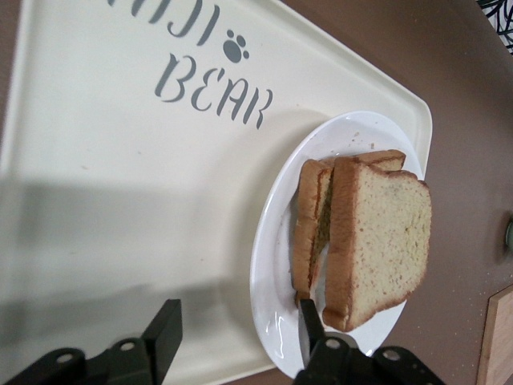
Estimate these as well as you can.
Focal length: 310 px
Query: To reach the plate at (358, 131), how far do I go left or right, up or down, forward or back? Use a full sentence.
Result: Using the gripper's own axes, the move from the fingertips to the plate at (358, 131) is 0.088 m to the right, 0.105 m up and 0.087 m forward.
